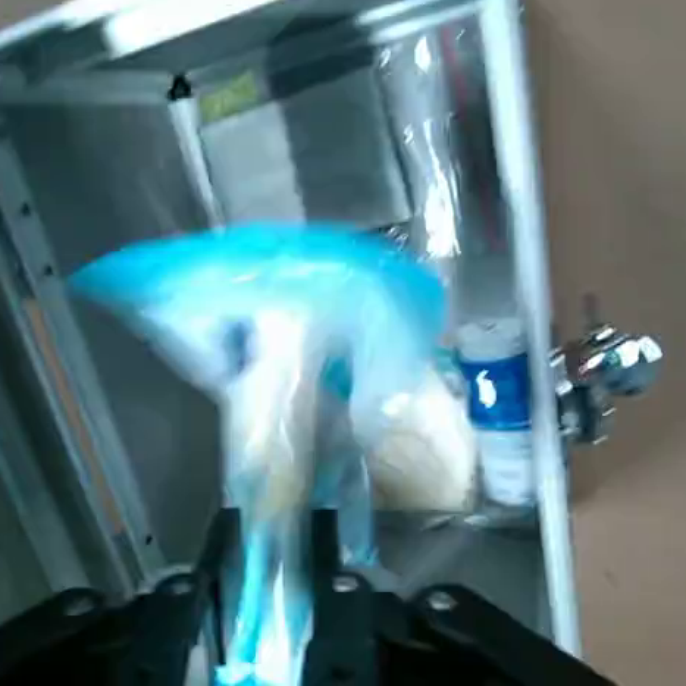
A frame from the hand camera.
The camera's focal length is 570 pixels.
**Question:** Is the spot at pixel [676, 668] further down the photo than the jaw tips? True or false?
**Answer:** True.

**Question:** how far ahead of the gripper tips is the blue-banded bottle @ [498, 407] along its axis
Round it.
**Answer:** The blue-banded bottle @ [498, 407] is 8 cm ahead.

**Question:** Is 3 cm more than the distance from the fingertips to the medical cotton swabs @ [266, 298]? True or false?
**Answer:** false

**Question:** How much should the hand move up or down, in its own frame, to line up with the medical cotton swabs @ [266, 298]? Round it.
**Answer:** Go 6 cm up.

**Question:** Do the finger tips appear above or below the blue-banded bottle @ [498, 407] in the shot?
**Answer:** In the shot, the finger tips are below the blue-banded bottle @ [498, 407].

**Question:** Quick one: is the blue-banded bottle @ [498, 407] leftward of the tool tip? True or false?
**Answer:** false

